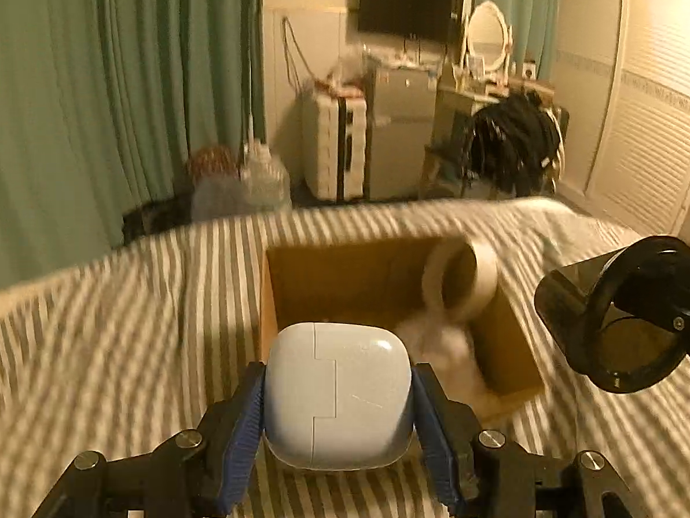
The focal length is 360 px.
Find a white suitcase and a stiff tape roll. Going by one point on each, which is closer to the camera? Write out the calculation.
White suitcase: pixel (334, 124), depth: about 167.1 cm
Stiff tape roll: pixel (482, 291), depth: about 30.8 cm
Depths: 30.8 < 167.1
Answer: stiff tape roll
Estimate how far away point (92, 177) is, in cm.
130.3
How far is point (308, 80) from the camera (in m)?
1.860
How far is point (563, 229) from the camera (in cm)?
54.4
